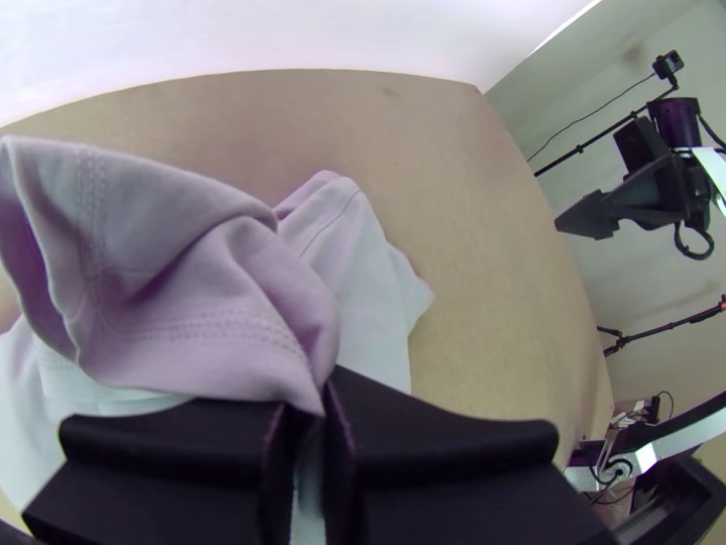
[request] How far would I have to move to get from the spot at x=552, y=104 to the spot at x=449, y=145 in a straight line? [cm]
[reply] Approx. 117.9 centimetres
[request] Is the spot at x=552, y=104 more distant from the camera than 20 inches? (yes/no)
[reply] Yes
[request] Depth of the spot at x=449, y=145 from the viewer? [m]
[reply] Approx. 0.456 metres
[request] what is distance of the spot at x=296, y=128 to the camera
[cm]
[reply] Approx. 31.3 centimetres
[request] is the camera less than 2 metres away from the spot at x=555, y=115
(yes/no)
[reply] Yes
